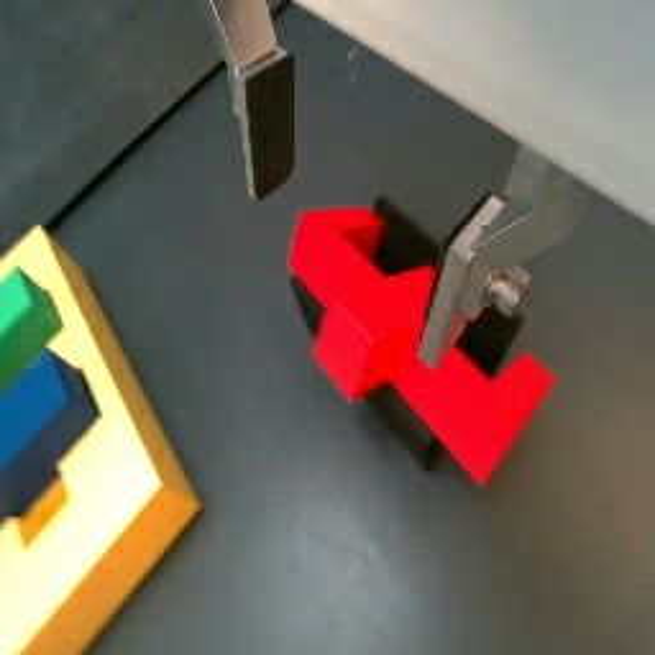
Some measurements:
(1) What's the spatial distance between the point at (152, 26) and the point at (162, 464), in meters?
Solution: Straight line: 0.359 meters.
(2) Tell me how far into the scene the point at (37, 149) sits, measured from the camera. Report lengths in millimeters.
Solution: The camera is 399 millimeters from the point at (37, 149).
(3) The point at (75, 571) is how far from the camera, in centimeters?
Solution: Approximately 21.9 centimeters.
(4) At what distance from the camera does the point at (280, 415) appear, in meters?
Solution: It's about 0.287 meters away.
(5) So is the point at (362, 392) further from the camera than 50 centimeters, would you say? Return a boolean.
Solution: false
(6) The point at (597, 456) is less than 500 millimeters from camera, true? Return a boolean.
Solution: true
